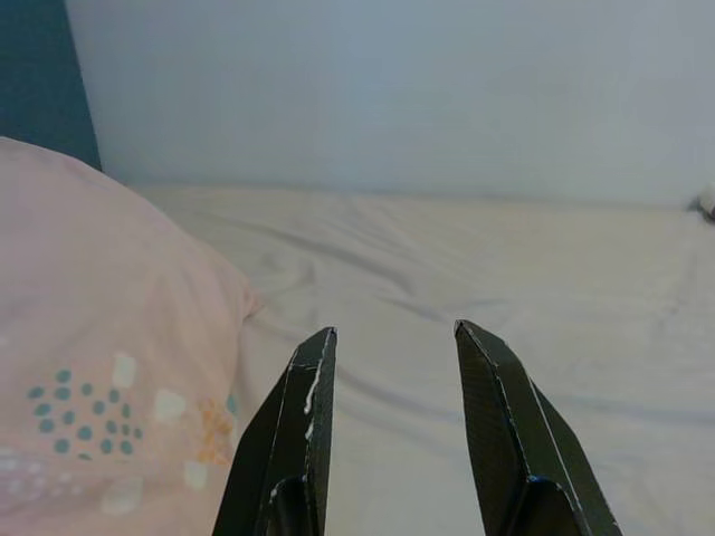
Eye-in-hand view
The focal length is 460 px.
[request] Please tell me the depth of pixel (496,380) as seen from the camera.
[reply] around 85 mm
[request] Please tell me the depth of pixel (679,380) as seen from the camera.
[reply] around 495 mm
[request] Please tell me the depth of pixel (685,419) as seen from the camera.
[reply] around 443 mm
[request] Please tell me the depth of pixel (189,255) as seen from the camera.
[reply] around 379 mm
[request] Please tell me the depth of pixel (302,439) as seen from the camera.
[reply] around 75 mm
